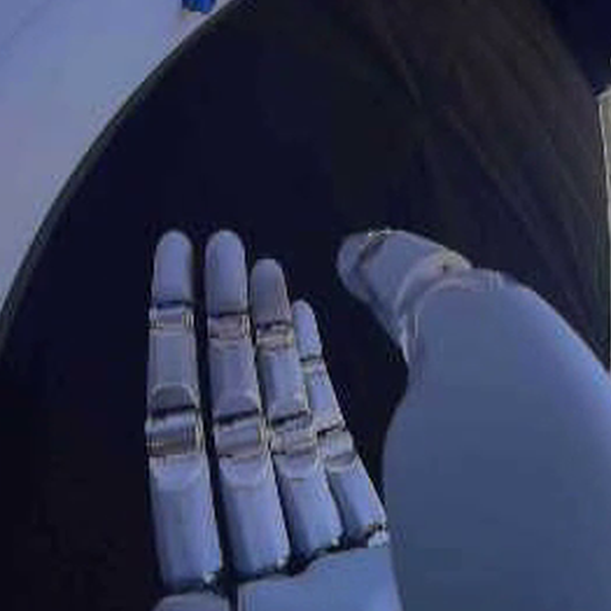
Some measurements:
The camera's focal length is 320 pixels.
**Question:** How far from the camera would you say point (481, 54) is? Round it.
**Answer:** From the viewpoint of this photo, point (481, 54) is 90 cm away.

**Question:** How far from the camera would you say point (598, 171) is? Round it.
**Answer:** From the viewpoint of this photo, point (598, 171) is 140 cm away.

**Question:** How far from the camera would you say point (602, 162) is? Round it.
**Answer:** From the viewpoint of this photo, point (602, 162) is 148 cm away.

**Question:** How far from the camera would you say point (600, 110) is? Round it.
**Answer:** From the viewpoint of this photo, point (600, 110) is 162 cm away.

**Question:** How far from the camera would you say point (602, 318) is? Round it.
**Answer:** From the viewpoint of this photo, point (602, 318) is 119 cm away.

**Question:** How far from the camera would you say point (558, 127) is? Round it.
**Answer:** From the viewpoint of this photo, point (558, 127) is 116 cm away.

